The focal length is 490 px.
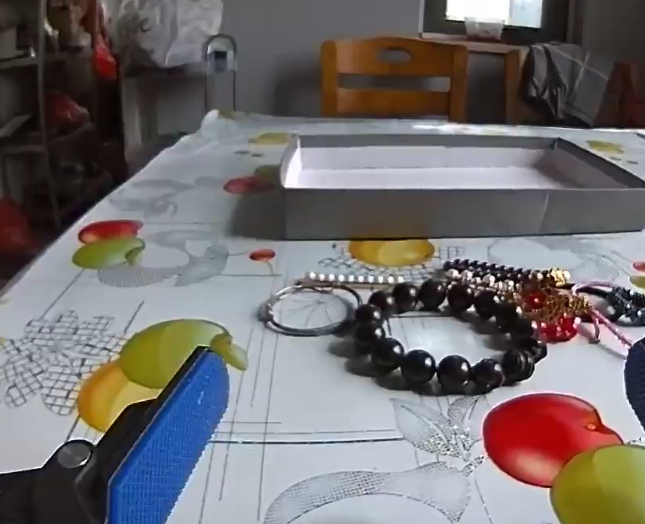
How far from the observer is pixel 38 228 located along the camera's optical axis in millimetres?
2257

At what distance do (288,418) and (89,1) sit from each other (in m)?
3.029

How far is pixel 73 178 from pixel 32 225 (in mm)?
370

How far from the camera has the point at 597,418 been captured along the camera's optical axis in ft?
0.544

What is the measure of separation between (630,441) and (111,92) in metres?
3.100

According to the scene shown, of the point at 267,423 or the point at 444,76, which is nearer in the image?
the point at 267,423

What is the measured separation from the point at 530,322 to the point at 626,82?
135.3 centimetres

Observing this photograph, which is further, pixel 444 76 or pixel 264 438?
pixel 444 76

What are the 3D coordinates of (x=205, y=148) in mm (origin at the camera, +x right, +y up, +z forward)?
(-153, 139, 604)

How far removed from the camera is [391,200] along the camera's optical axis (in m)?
0.323

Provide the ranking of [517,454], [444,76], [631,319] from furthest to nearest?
[444,76]
[631,319]
[517,454]

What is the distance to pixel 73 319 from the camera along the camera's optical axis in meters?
0.245

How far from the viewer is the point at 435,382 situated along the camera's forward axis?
0.200 meters

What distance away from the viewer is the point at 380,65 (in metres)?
1.291

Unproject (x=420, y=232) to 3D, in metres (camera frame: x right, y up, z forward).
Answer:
(0.068, 0.020, 0.336)

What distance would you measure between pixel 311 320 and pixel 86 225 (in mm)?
228

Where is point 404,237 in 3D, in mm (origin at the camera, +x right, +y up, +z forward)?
(57, 17, 337)

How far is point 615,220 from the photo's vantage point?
13.07 inches

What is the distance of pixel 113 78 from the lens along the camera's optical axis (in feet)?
8.753

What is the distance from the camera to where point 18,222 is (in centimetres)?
208.6

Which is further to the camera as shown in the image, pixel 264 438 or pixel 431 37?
pixel 431 37

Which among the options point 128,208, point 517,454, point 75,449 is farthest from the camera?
point 128,208

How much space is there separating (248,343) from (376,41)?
4.047 feet
